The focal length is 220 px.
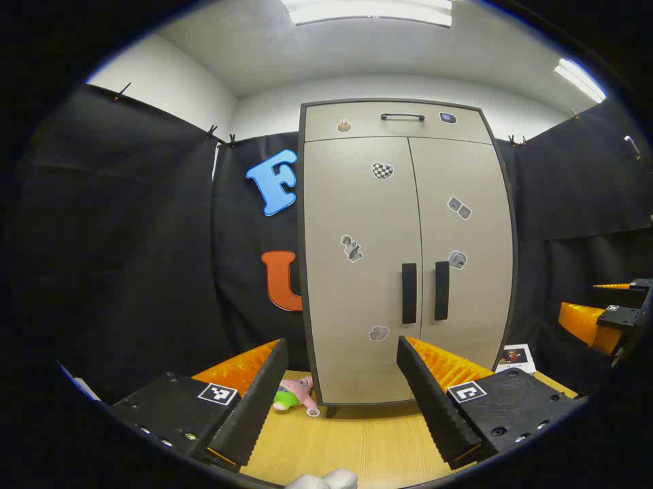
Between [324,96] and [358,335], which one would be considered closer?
[358,335]

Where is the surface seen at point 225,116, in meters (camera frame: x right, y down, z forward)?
(-0.866, -1.197, 1.369)

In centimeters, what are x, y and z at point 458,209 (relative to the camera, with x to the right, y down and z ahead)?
(31.1, -9.7, 44.4)

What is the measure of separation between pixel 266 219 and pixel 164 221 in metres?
0.486

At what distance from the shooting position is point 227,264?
995 mm

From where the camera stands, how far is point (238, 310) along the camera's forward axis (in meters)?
0.979

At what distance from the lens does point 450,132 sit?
0.442m

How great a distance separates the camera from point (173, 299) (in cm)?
70.9

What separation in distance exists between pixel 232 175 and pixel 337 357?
3.489 feet

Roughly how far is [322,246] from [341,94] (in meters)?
1.561

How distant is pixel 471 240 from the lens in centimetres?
43.7

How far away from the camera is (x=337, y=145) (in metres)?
0.486

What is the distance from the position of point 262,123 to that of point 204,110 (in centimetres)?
51.0

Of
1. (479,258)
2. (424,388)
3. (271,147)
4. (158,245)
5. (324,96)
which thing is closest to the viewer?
(424,388)

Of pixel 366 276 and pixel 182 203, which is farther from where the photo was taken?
pixel 182 203

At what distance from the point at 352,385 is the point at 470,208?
61.5 cm

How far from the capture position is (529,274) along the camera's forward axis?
0.713 m

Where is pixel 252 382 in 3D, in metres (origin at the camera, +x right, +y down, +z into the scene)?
(-0.039, 0.078, 0.085)

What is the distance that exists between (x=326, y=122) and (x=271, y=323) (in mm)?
968

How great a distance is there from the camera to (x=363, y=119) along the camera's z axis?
482 mm

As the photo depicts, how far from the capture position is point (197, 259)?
2.823ft

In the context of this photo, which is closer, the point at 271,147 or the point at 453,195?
the point at 453,195

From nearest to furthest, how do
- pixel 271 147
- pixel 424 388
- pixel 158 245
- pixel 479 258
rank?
pixel 424 388 < pixel 479 258 < pixel 158 245 < pixel 271 147
